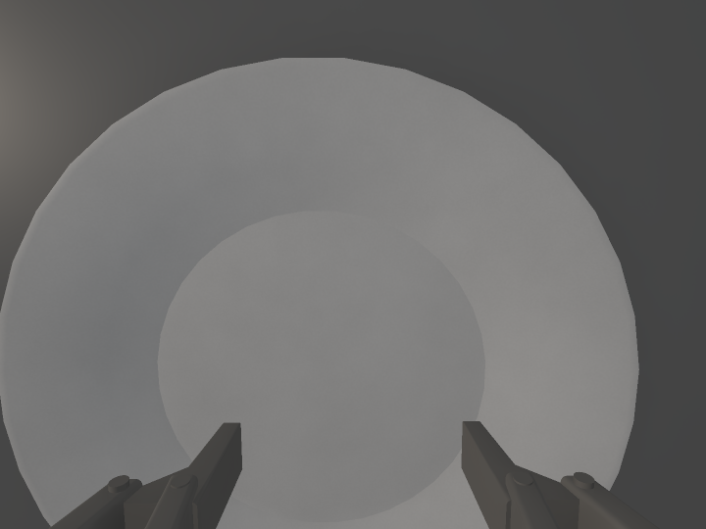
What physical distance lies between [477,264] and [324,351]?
72 millimetres

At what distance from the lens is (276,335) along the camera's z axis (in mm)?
165

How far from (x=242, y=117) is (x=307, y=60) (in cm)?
3.0

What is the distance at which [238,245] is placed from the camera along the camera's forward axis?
0.160 metres

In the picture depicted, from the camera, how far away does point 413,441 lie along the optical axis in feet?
0.564

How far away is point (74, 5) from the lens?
152 millimetres

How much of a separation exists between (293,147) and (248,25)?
0.170 ft

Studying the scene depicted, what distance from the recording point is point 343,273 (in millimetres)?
162

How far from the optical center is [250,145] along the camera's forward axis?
14.5 centimetres

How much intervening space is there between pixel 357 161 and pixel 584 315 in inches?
4.08

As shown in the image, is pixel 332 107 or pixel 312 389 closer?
pixel 332 107

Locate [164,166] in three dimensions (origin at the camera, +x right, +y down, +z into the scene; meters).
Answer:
(-0.068, -0.036, 0.144)

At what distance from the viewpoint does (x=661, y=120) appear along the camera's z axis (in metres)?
0.157

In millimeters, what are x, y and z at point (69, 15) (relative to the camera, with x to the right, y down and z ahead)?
(-109, -95, 152)

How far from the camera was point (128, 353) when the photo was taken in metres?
0.163

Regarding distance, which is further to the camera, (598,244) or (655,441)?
(655,441)
